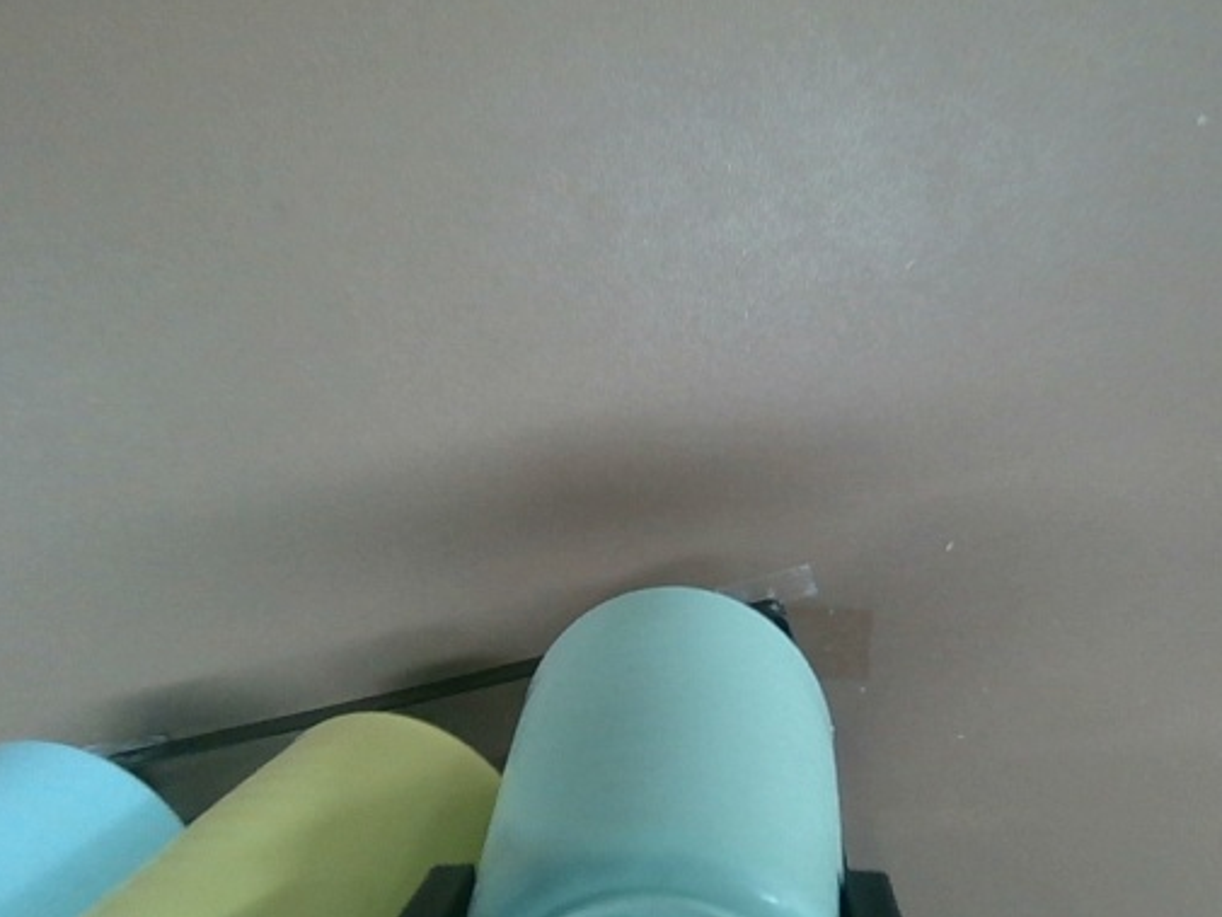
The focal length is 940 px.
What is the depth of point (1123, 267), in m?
0.267
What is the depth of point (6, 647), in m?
0.281
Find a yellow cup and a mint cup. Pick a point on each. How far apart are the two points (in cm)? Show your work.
Yellow cup: pixel (260, 862), depth ~ 16.5 cm
Mint cup: pixel (659, 765), depth ~ 14.6 cm
Difference across the image ~ 7.5 cm
Depth difference = 16.5 - 14.6 = 1.9 cm
Distance = sqrt(difference across the image**2 + depth difference**2) = sqrt(7.5**2 + 1.9**2) = 7.7 cm
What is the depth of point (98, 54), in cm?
24.6
